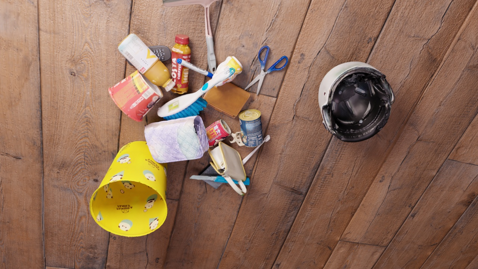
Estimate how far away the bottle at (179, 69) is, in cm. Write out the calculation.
Opposite edges: (182, 34), (179, 94)
Real span across the line of sight ≈ 18.4 cm
Span in the image = sqrt((182 - 179)^2 + (94 - 34)^2) = 60 px
Focal length ≈ 340 px
Depth = focal length * real span / span in the image = 340 * 18.4 / 60 = 104.3 cm
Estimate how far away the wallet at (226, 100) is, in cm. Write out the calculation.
Opposite edges: (209, 90), (242, 108)
Real span across the line of sight ≈ 12.5 cm
Span in the image = sqrt((242 - 209)^2 + (108 - 90)^2) = 38 px
Depth = focal length * real span / span in the image = 340 * 12.5 / 38 = 111.8 cm
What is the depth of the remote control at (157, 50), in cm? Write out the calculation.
Opposite edges: (127, 60), (171, 55)
Real span across the line of sight ≈ 13.4 cm
Span in the image = sqrt((171 - 127)^2 + (60 - 55)^2) = 44 px
Depth = focal length * real span / span in the image = 340 * 13.4 / 44 = 103.5 cm
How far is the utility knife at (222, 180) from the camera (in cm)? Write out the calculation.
Opposite edges: (190, 177), (249, 181)
Real span across the line of sight ≈ 22.5 cm
Span in the image = sqrt((249 - 190)^2 + (181 - 177)^2) = 59 px
Depth = focal length * real span / span in the image = 340 * 22.5 / 59 = 129.7 cm
